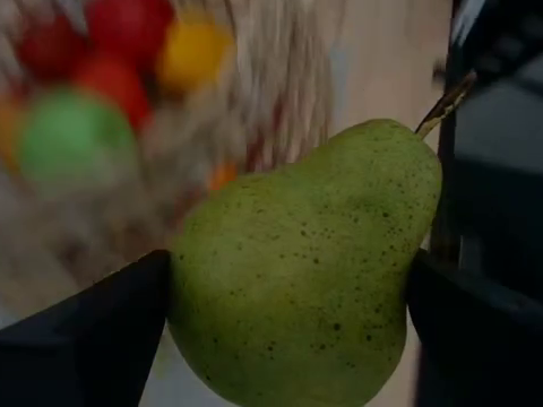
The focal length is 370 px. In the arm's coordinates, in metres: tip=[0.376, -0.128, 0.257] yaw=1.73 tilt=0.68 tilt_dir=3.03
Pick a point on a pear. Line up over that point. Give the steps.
Pear: at (300, 262)
Going straight down, the gripper lands at: (292, 271)
Error right in the image ~ -0.004 m
Error up in the image ~ -0.001 m
Image right, in the arm's axes = (cos(yaw), sin(yaw)) = (cos(1.73), sin(1.73)) = (-0.159, 0.987)
Image up, in the arm's axes = (-sin(yaw), cos(yaw)) = (-0.987, -0.159)
Move = error right * image right + error up * image up = -0.004 * (-0.159, 0.987) + (-0.001) * (-0.987, -0.159) = (0.002, -0.004) m
New position = tip + move = (0.376, -0.128) + (0.002, -0.004) = (0.378, -0.132) m
Distance to move = sqrt(0.002**2 + (-0.004)**2) = 0.004 m
Lined up already (within 0.02 m)? 0.004 < 0.02, so yes
